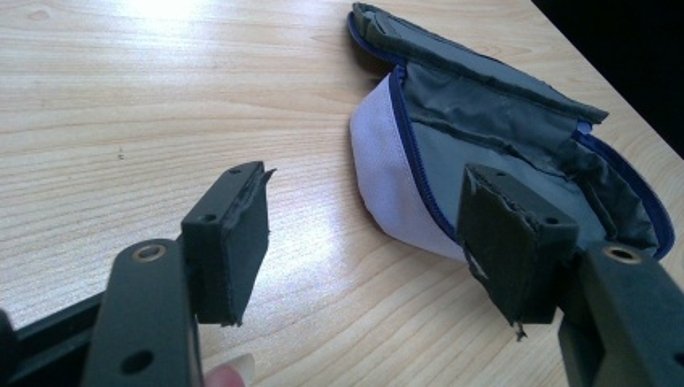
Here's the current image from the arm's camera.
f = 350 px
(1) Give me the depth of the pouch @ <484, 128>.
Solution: 0.265 m
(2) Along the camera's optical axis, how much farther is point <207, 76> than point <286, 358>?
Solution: 0.058 m
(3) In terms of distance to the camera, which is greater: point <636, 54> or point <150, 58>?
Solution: Point <636, 54>
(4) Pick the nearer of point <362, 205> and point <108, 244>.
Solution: Point <108, 244>
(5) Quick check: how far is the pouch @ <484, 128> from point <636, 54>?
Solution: 0.448 m
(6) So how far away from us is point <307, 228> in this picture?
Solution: 0.171 m
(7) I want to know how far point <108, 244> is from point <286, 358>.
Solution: 0.081 m
